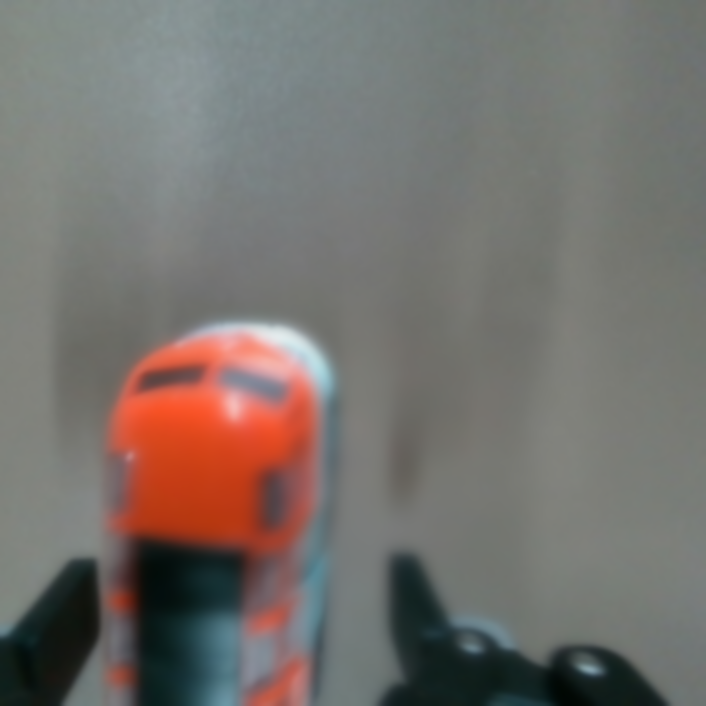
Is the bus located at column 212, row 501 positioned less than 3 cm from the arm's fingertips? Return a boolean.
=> false
